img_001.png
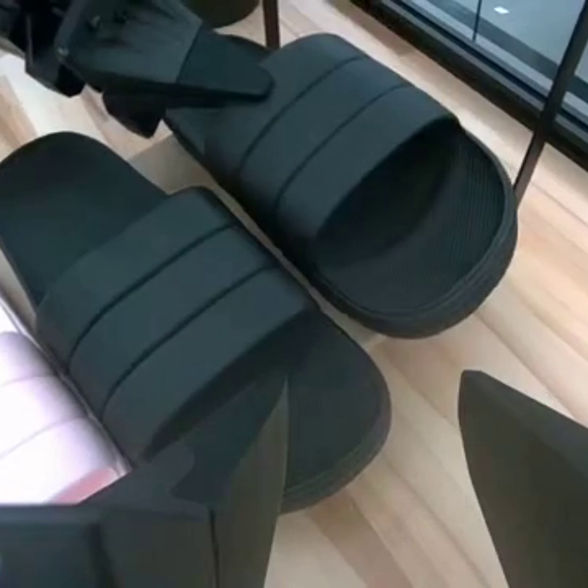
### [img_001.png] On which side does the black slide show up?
Right

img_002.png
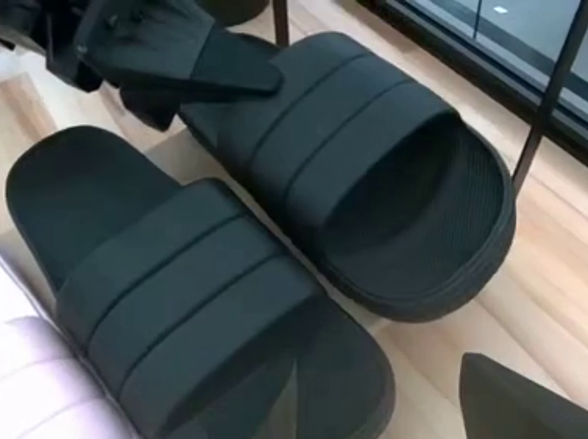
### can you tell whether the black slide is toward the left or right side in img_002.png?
Right

